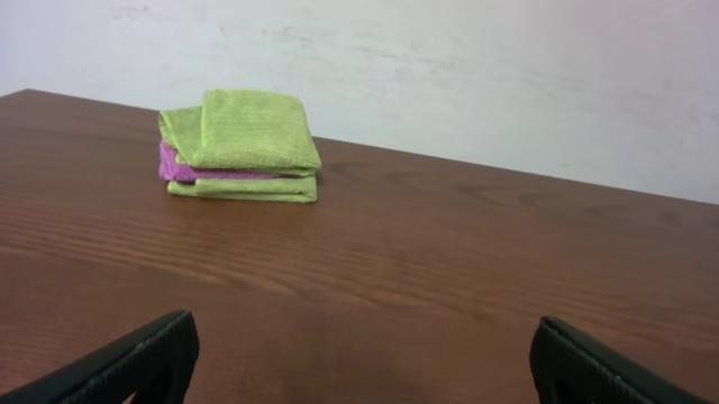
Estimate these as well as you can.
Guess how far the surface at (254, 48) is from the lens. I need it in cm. ~58.3 cm.
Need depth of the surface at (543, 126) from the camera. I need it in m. ~0.612 m.
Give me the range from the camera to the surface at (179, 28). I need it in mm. ~575 mm.
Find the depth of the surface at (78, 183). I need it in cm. ~40.1 cm.
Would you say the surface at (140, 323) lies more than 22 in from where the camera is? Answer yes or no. No.
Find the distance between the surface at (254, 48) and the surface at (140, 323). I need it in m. ~0.460 m.
